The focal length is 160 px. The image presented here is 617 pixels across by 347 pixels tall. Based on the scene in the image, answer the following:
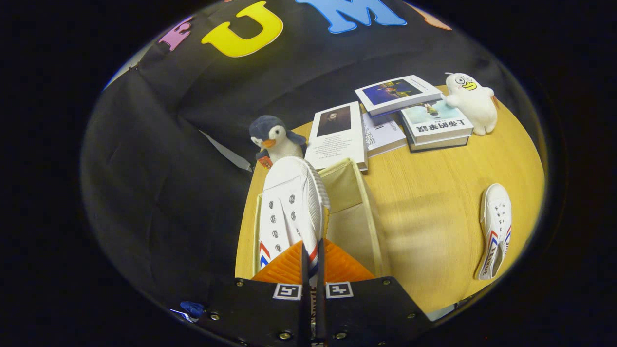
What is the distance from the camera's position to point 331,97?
2.138ft

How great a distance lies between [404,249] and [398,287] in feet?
0.88

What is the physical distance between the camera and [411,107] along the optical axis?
1.096 ft

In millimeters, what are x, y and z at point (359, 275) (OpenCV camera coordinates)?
(32, 73, 77)

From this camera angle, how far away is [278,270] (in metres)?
0.09

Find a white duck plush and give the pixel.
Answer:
(472, 102)

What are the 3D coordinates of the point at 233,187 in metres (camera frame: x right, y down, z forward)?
(-0.465, 0.097, 0.905)

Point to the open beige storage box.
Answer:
[361,211]

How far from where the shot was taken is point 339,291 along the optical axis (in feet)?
0.19

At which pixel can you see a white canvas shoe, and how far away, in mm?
(289, 202), 147 mm

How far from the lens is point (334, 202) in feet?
1.04

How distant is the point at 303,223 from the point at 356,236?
0.764 ft

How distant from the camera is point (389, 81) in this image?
0.41m

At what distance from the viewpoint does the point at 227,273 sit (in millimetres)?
645

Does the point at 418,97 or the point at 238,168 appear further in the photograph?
the point at 238,168

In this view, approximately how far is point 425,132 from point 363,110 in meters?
0.28

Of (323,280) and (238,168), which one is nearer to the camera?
(323,280)

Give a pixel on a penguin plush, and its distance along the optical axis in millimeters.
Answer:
(277, 136), 413 millimeters

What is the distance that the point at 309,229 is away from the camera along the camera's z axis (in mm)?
122

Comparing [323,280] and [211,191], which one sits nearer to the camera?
[323,280]

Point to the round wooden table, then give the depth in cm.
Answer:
(435,202), 25.6 cm

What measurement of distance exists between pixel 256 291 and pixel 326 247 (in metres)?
0.07
